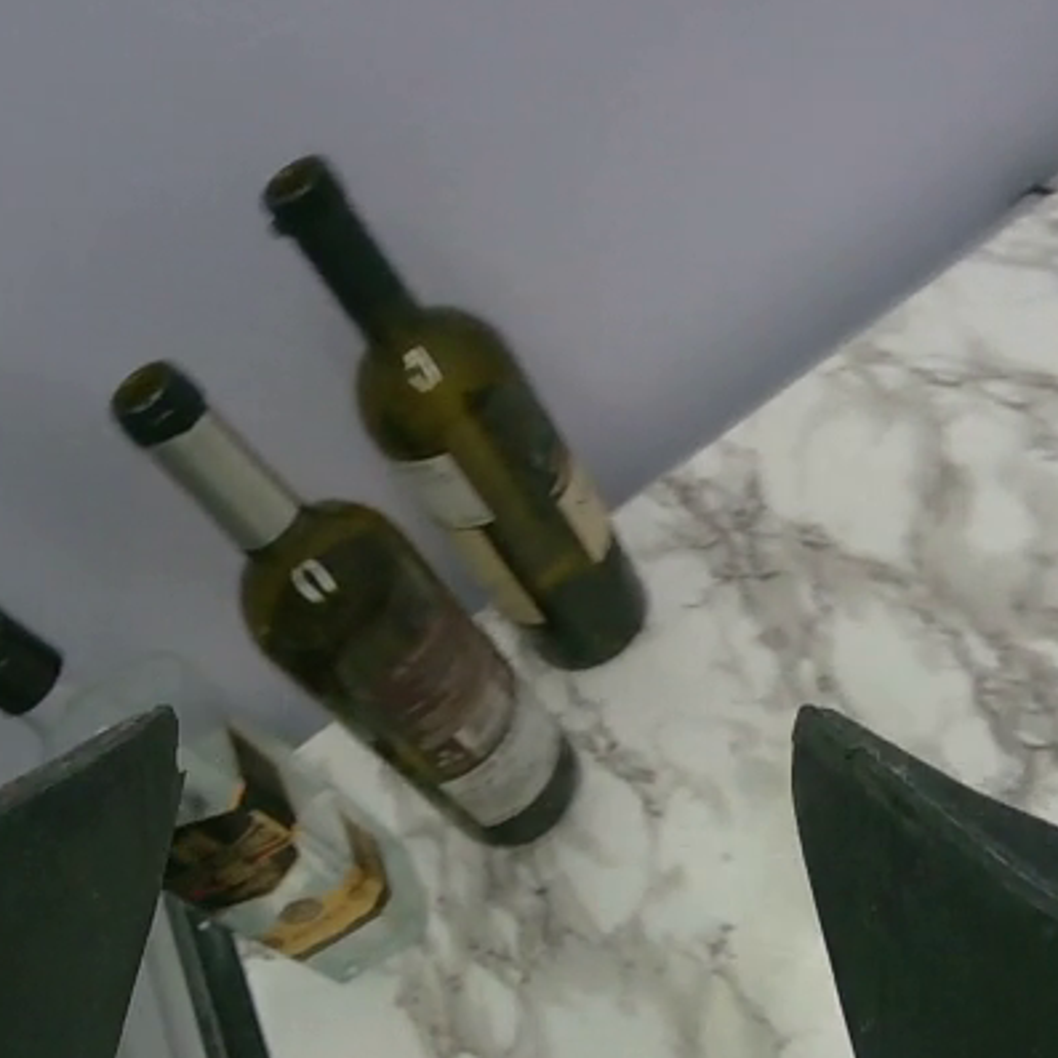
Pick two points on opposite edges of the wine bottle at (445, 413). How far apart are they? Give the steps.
Physical size ≈ 6.8 cm
Edges: (383, 452), (519, 368)
Apparent size = sqrt((519 - 383)^2 + (452 - 368)^2) = 160 px
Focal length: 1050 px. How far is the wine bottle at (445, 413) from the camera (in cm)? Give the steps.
Depth = focal length * physical size / apparent size = 1050 * 6.8 / 160 = 44.6 cm
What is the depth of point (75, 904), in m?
0.11
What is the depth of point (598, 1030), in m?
0.45
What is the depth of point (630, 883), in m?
0.48
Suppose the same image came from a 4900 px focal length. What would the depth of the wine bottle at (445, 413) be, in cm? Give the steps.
Depth = focal length * physical size / apparent size = 4900 * 6.8 / 160 = 208.2 cm
